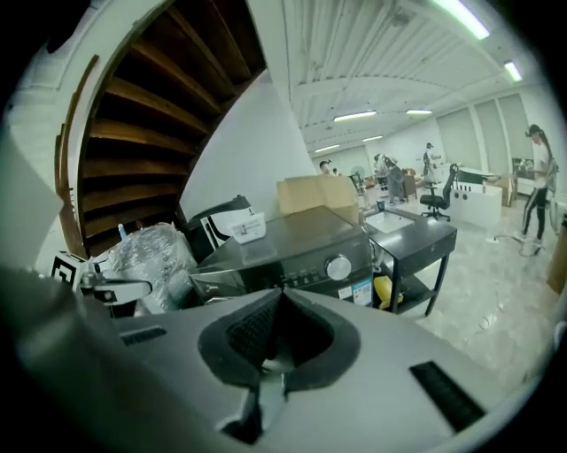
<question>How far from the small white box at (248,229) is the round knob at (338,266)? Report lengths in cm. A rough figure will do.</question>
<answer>approximately 38 centimetres</answer>
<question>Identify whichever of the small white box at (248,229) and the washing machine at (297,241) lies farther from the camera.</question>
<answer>the small white box</answer>
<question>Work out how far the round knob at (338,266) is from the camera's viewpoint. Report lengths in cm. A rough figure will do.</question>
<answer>approximately 31 centimetres</answer>
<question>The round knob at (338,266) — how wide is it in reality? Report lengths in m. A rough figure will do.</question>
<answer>approximately 0.06 metres</answer>
